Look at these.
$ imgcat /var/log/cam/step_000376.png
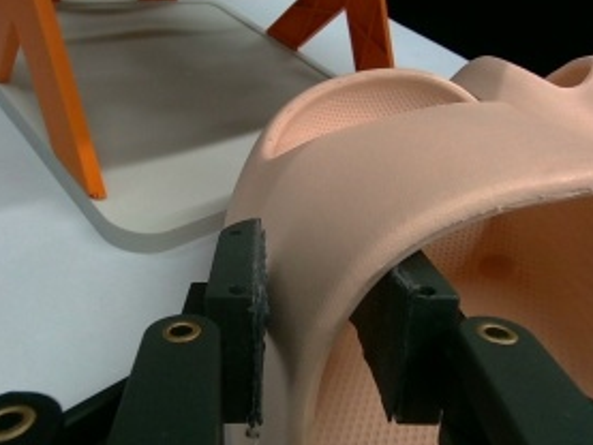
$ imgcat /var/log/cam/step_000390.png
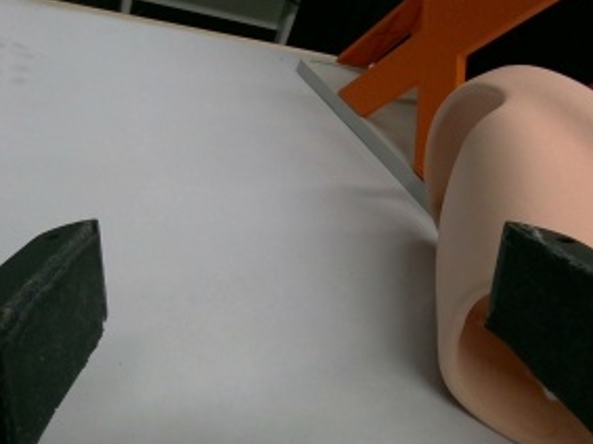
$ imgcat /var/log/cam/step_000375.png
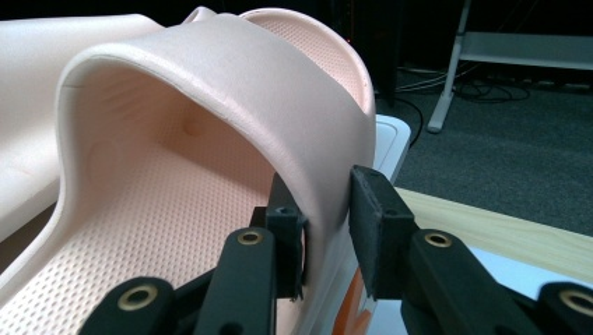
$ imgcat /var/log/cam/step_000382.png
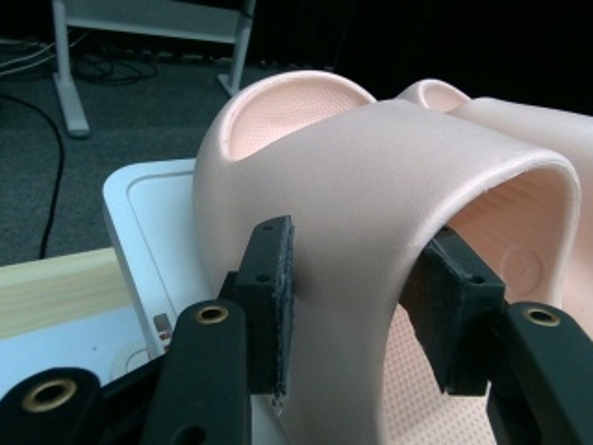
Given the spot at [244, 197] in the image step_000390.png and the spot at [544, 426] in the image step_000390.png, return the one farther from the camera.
The spot at [244, 197] in the image step_000390.png

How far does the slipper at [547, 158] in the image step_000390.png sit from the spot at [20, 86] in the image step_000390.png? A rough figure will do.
26 centimeters

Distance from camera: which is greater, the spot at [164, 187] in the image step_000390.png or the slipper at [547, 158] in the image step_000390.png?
The spot at [164, 187] in the image step_000390.png

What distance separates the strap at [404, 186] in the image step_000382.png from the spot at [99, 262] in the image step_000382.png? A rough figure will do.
35 centimeters

